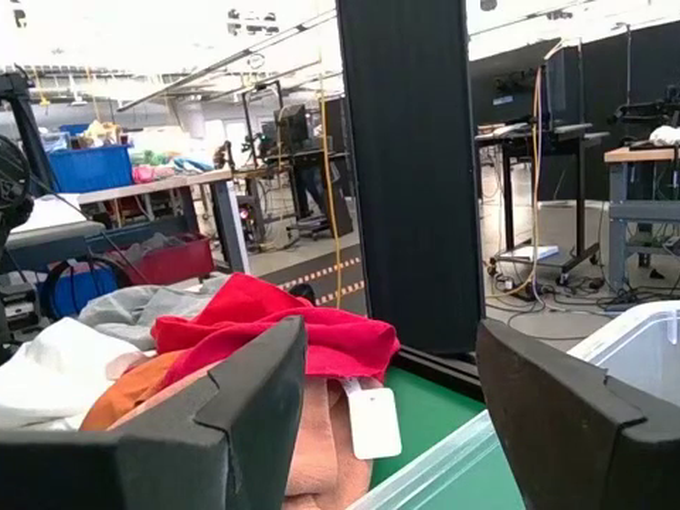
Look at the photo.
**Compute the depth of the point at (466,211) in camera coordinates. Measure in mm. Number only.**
2001

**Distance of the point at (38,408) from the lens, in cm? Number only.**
43.9

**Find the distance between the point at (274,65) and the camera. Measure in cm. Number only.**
560.4

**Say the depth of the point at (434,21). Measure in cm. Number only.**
183.9

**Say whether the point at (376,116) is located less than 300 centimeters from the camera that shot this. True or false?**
True.

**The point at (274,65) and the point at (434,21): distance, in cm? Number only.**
417.7

